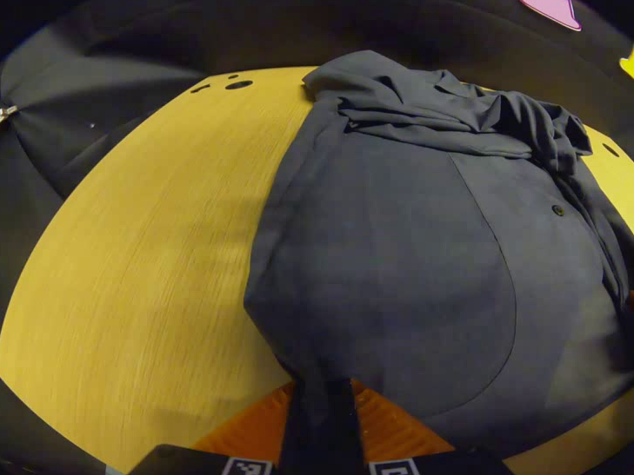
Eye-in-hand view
[request] How far from the camera would you say the spot at pixel (x=513, y=133) is, in centimeters?
[reply] 28.3 cm.
[request] What's the distance to the spot at pixel (x=355, y=345) from the camera position, in centimeters?
[reply] 14.3 cm.
[request] How far is the spot at pixel (x=310, y=381) from me, looking through this camera, in centimeters?
[reply] 12.3 cm.
[request] How far from the spot at pixel (x=355, y=345) is the spot at pixel (x=204, y=108), in centimeters?
[reply] 44.1 cm.
[request] how far is the spot at pixel (x=437, y=246) from the spot at pixel (x=526, y=208) in real life
In centimeters, please.
[reply] 12.5 cm.
